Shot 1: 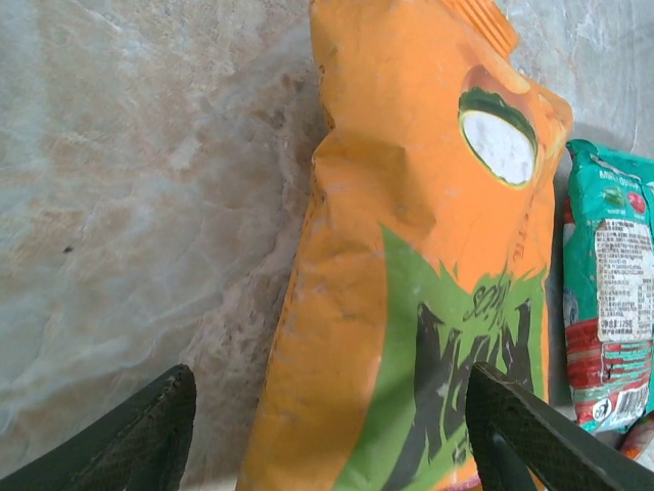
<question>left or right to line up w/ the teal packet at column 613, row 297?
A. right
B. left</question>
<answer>A. right</answer>
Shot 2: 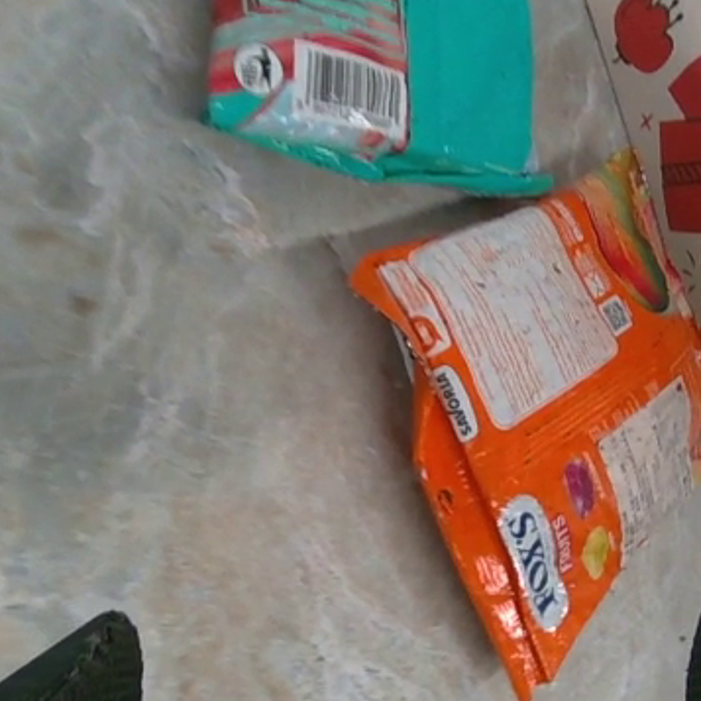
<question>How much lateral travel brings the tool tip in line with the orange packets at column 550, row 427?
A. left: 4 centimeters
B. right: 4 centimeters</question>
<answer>B. right: 4 centimeters</answer>
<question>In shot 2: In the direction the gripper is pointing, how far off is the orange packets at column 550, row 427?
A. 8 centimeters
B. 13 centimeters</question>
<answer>B. 13 centimeters</answer>
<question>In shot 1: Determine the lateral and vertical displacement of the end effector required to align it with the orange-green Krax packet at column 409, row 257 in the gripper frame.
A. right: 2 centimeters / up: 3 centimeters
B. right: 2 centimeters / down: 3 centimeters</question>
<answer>A. right: 2 centimeters / up: 3 centimeters</answer>
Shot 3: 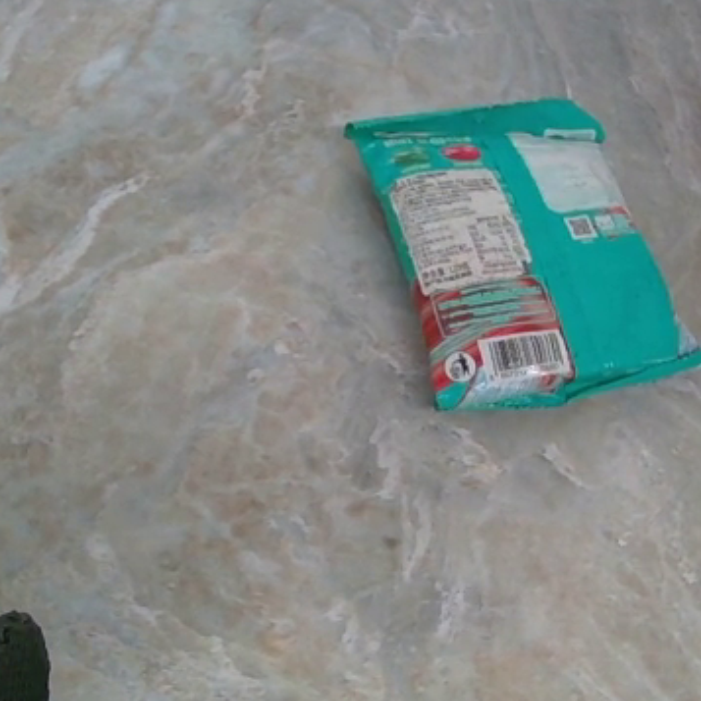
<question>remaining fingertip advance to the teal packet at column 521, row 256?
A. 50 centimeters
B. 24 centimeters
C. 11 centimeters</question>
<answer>B. 24 centimeters</answer>
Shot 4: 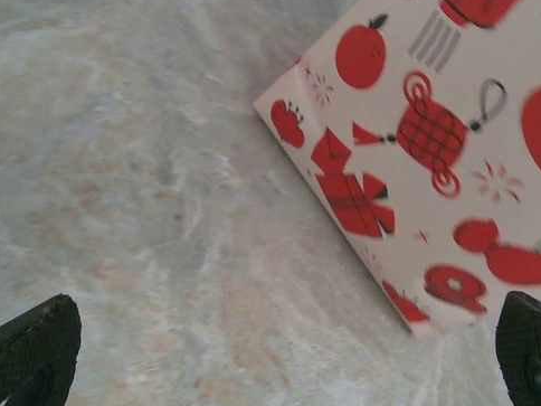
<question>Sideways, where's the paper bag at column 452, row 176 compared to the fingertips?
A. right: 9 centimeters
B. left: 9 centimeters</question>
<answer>A. right: 9 centimeters</answer>
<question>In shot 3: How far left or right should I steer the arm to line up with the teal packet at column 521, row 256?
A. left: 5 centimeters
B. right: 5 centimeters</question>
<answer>B. right: 5 centimeters</answer>
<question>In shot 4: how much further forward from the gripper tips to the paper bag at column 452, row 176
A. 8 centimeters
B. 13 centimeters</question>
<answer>B. 13 centimeters</answer>
